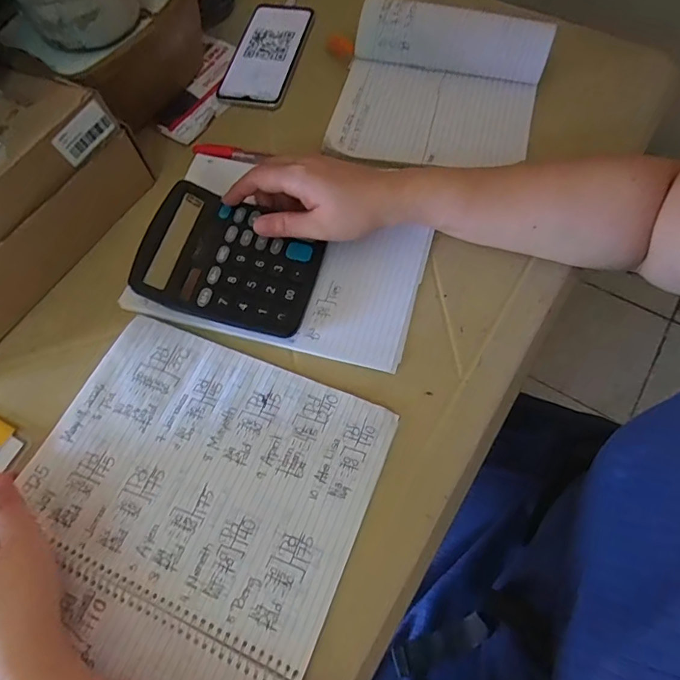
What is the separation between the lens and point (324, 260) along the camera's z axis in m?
0.42

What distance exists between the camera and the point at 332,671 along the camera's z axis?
30.3 cm

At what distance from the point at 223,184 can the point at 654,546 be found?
443 millimetres

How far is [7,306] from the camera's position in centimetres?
40.6

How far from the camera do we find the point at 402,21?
0.48 m

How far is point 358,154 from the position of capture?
46.6 centimetres

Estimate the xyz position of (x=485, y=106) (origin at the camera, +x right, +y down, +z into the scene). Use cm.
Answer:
(15.1, -24.3, 48.0)

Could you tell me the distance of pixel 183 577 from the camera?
0.33m

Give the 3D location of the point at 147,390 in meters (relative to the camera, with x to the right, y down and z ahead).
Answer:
(-0.157, 0.041, 0.386)

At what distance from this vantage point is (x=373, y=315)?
0.40m

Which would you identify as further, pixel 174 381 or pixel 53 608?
pixel 174 381

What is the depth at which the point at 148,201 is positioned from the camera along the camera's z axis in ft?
1.54

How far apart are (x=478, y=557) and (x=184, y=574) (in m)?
0.28

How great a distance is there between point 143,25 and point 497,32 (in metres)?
0.34

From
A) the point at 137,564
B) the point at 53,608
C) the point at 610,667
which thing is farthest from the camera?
the point at 137,564

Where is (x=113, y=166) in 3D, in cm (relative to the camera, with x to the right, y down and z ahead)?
(-20.7, -16.0, 43.0)

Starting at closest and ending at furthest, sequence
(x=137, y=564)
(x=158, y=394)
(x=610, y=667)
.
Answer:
1. (x=610, y=667)
2. (x=137, y=564)
3. (x=158, y=394)

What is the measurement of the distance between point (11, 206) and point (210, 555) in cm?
31.3

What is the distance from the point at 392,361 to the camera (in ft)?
1.25

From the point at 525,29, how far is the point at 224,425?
1.570 ft

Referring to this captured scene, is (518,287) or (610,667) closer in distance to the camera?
(610,667)

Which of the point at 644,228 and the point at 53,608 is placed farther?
the point at 644,228

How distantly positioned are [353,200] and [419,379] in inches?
6.03
